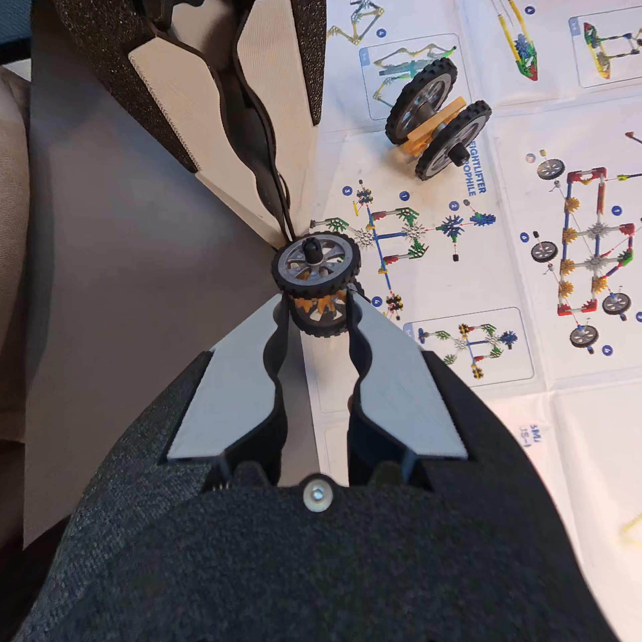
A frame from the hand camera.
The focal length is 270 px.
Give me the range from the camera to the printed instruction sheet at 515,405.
6.6 in
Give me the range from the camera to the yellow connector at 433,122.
6.2 in
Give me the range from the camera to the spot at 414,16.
7.5 in
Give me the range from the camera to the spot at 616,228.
6.9 in
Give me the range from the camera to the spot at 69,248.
7.2 in
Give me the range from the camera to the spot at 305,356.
6.8 in
